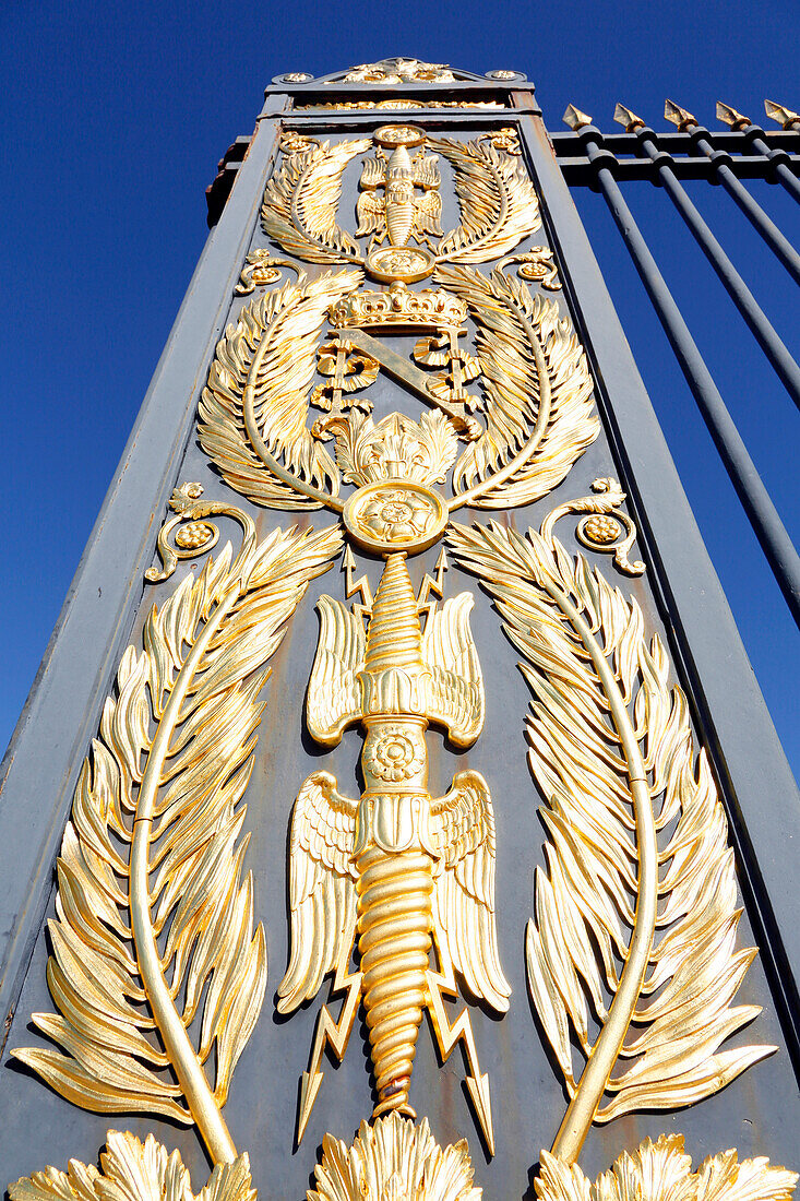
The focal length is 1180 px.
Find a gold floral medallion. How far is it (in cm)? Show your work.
Position in the image: (395, 516)
Edge pixels: (344, 516), (446, 516)
Size in the image = 446 − 344 = 102 px
Actual size ≈ 17.2 cm
Depth = focal length × actual size ÷ size in the image = 1180 × 17.2 ÷ 102 = 199.0 cm
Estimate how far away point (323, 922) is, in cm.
151.4
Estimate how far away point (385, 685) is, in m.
1.706
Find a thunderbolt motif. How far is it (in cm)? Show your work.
Position in the image: (393, 842)
Edge pixels: (393, 554), (397, 1112)
Size in the image = √((397 − 393)² + (1112 − 554)²) = 558 px
Actual size ≈ 73.6 cm
Depth = focal length × actual size ÷ size in the image = 1180 × 73.6 ÷ 558 = 155.6 cm
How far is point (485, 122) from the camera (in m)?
3.080
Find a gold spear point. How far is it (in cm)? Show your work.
Position in the image: (482, 1106)
Edge pixels: (476, 1072), (492, 1155)
Size in the image = √((492 − 476)² + (1155 − 1072)²) = 85 px
Actual size ≈ 9.9 cm
Depth = focal length × actual size ÷ size in the image = 1180 × 9.9 ÷ 85 = 137.4 cm
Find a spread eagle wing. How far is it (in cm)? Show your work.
Position in the image: (319, 887)
Edge pixels: (309, 999), (329, 771)
Size in the image = √((329 − 309)² + (999 − 771)²) = 229 px
Actual size ≈ 29.8 cm
Depth = focal length × actual size ÷ size in the image = 1180 × 29.8 ÷ 229 = 153.6 cm
